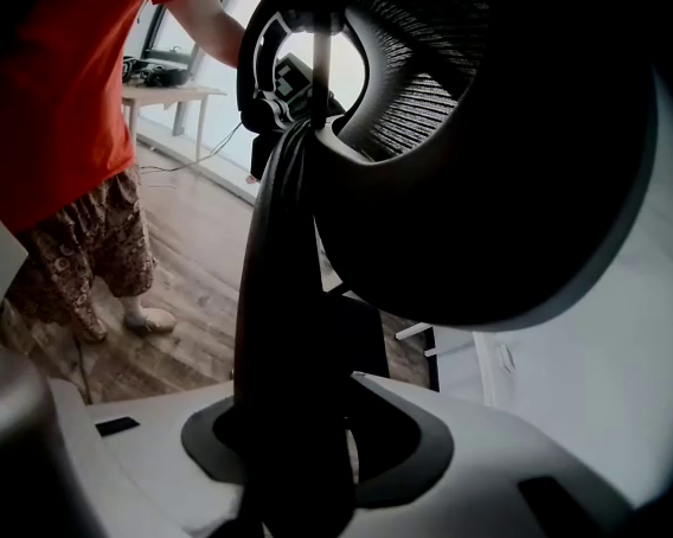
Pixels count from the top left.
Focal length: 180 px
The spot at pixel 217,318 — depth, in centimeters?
79.5
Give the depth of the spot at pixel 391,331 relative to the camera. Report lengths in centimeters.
159.5
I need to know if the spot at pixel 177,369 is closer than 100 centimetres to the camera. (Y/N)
Y
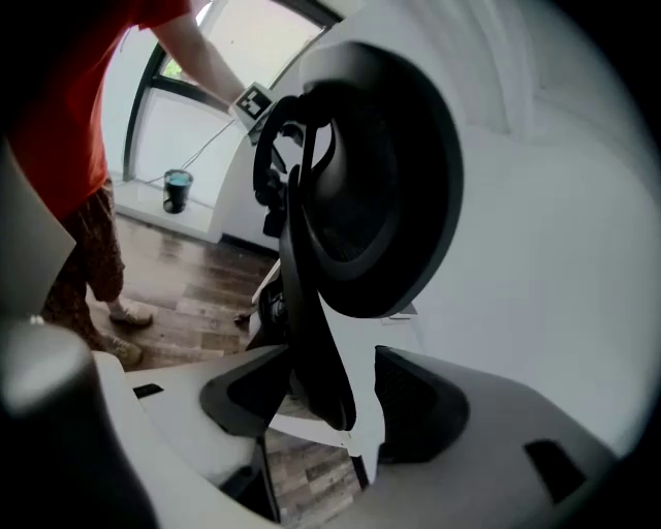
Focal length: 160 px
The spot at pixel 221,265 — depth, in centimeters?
106.4
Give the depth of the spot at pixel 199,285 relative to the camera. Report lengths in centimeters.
86.4
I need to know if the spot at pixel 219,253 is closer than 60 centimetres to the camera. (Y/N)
N
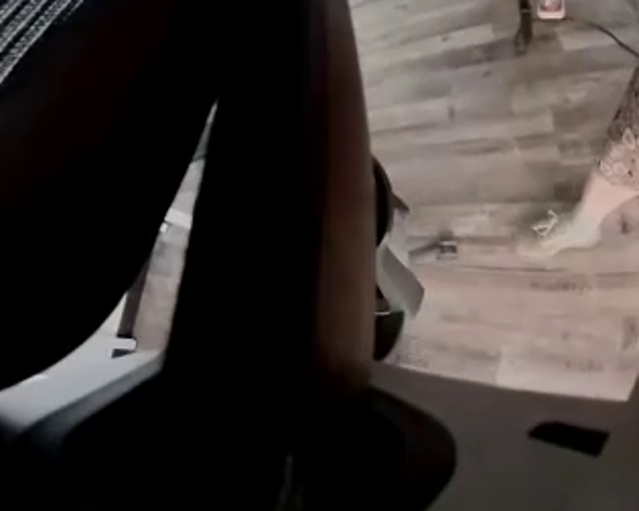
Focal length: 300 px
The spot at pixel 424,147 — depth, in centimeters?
100.8
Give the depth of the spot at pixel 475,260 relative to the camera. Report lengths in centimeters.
88.2
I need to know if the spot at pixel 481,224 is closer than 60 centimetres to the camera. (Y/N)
N
